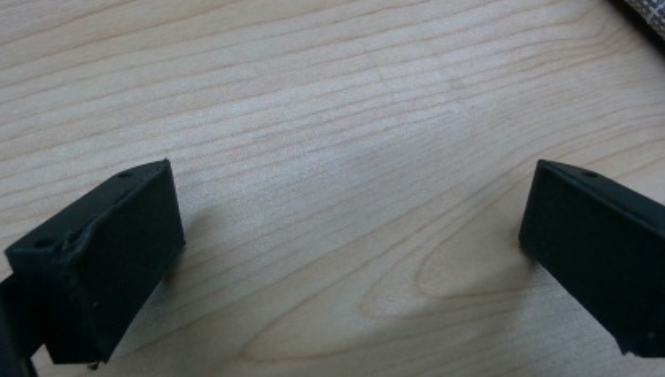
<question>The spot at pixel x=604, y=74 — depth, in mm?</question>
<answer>It's about 121 mm away.</answer>
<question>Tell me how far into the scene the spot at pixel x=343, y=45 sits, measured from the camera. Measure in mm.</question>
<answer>Roughly 122 mm.</answer>
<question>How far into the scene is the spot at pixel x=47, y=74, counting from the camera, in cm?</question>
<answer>It's 11.5 cm away.</answer>
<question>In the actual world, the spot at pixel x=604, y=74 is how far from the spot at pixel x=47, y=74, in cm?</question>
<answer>19.0 cm or so.</answer>
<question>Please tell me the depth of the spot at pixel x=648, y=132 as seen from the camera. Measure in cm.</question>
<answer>11.3 cm, roughly.</answer>
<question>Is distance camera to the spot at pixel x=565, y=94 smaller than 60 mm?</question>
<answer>No.</answer>
